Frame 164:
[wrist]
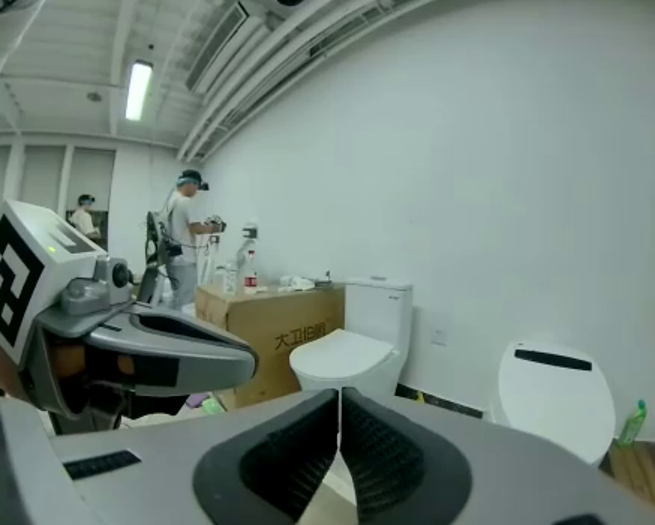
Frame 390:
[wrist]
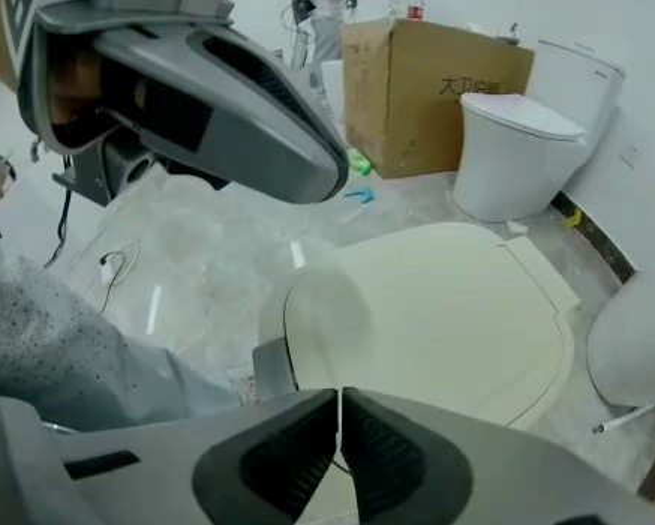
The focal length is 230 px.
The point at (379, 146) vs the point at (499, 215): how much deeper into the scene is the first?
0.6ft.
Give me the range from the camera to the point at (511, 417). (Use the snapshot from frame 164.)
1.4ft.
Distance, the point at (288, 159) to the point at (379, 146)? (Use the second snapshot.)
3.5ft.
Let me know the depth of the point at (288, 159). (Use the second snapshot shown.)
0.3ft.
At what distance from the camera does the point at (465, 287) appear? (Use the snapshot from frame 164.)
3.4ft.
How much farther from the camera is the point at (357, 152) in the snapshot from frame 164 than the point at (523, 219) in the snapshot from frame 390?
2.3ft.
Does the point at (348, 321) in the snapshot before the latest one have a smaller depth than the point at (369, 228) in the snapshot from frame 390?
No.
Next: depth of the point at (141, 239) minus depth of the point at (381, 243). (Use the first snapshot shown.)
6.9ft.
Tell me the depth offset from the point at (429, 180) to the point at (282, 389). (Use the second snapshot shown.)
-3.0ft.
